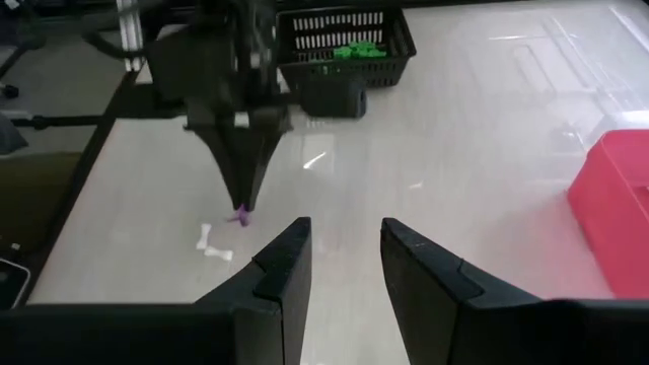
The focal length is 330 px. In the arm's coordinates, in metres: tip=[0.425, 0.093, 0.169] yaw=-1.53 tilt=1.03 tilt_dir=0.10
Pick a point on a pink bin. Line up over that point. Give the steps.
Pink bin: at (609, 189)
Going straight down, the gripper lands at: (360, 347)
Offset right in the picture ≈ 0.191 m
Offset up in the picture ≈ 0.094 m
Picture right, in the arm's axes = (cos(yaw), sin(yaw)) = (cos(-1.53), sin(-1.53)) = (0.041, -0.999)
Picture up, in the arm's axes = (-sin(yaw), cos(yaw)) = (0.999, 0.041)
Move = offset right · picture right + offset up · picture up = 0.191 · (0.041, -0.999) + 0.094 · (0.999, 0.041) = (0.102, -0.187) m
New position = tip + move = (0.425, 0.093) + (0.102, -0.187) = (0.527, -0.094) m
Length of the move = √(0.102² + (-0.187)²) = 0.213 m
Lined up already (within 0.02 m)? 0.213 ≥ 0.02, so no
